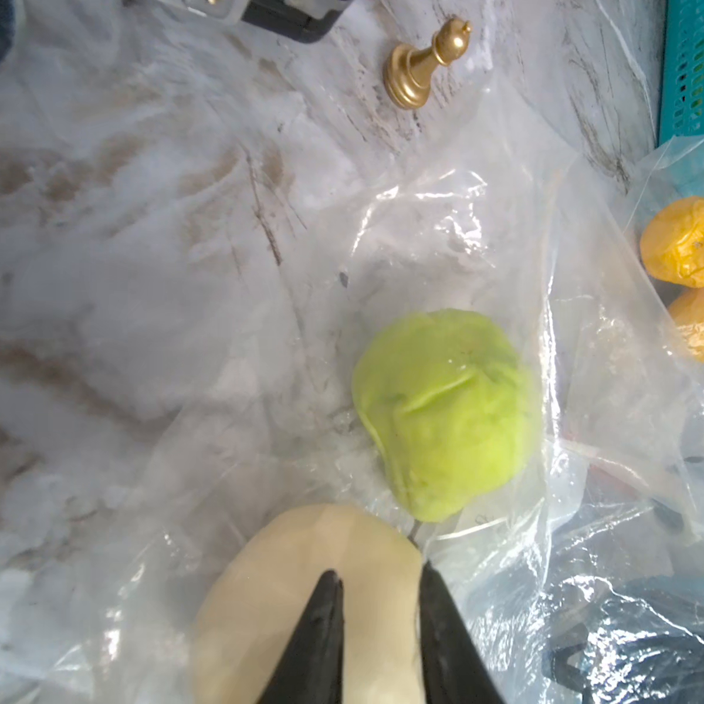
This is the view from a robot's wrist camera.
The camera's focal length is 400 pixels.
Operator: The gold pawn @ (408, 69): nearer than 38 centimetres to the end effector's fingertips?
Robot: Yes.
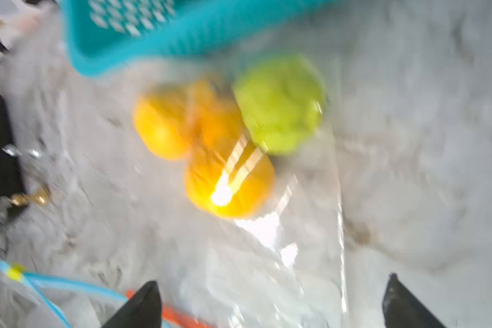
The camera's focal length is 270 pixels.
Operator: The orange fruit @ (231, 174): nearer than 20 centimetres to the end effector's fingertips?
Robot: Yes.
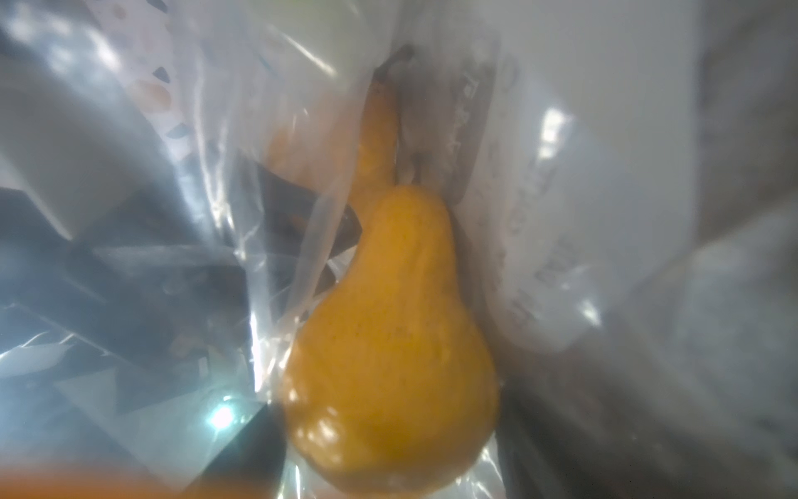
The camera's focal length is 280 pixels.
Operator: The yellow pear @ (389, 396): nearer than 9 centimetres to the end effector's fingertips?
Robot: Yes.
